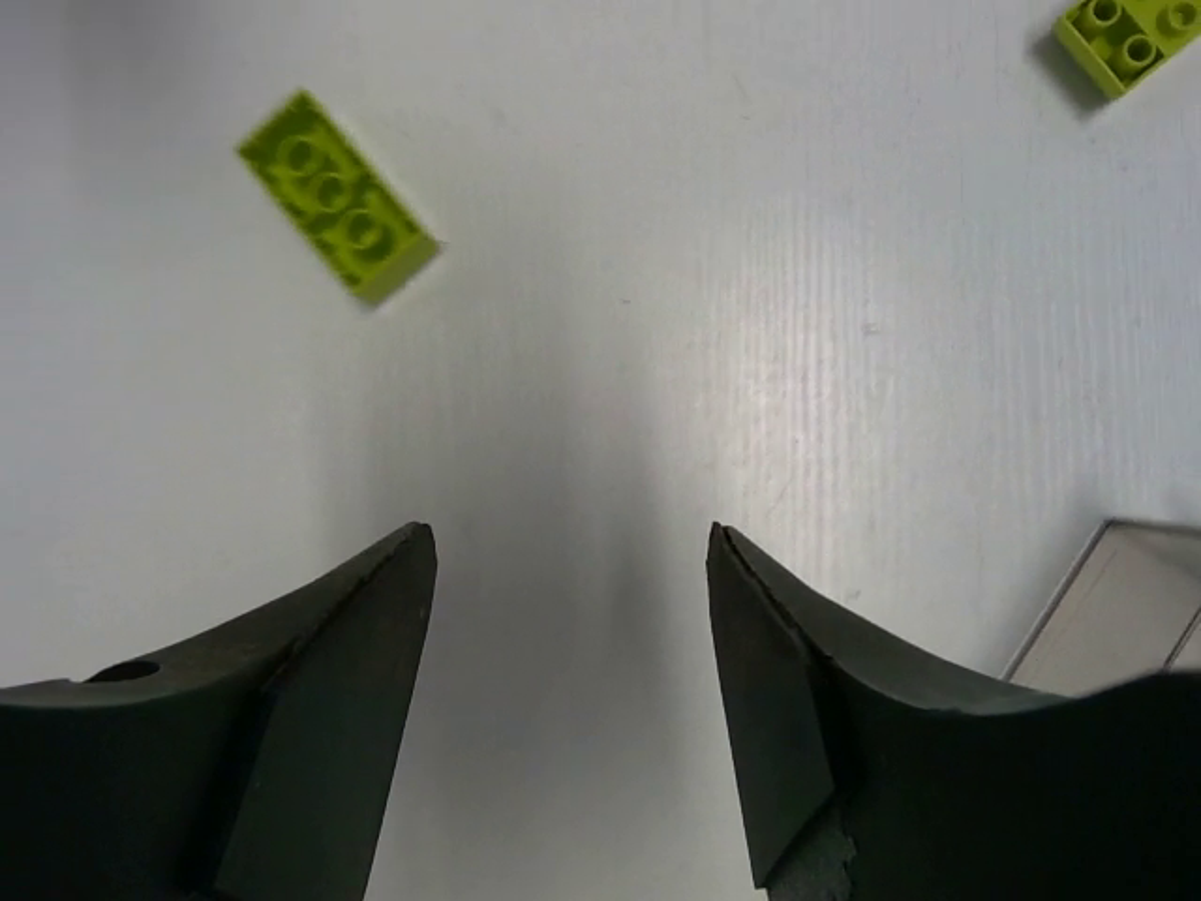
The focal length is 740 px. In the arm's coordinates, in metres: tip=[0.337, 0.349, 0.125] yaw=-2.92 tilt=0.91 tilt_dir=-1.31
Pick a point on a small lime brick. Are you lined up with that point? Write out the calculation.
Small lime brick: at (306, 164)
Spot straight below the gripper: (597, 516)
Error right in the image ~ -0.096 m
Error up in the image ~ 0.115 m
Image right, in the arm's axes = (cos(yaw), sin(yaw)) = (cos(-2.92), sin(-2.92)) = (-0.976, -0.220)
Image up, in the arm's axes = (-sin(yaw), cos(yaw)) = (0.220, -0.976)
Move = error right * image right + error up * image up = -0.096 * (-0.976, -0.220) + 0.115 * (0.220, -0.976) = (0.119, -0.091) m
Goal = tip + move = (0.337, 0.349) + (0.119, -0.091) = (0.456, 0.258) m
Length of the move = sqrt(0.119**2 + (-0.091)**2) = 0.150 m
Lined up (within 0.02 m)? 0.150 >= 0.02, so no
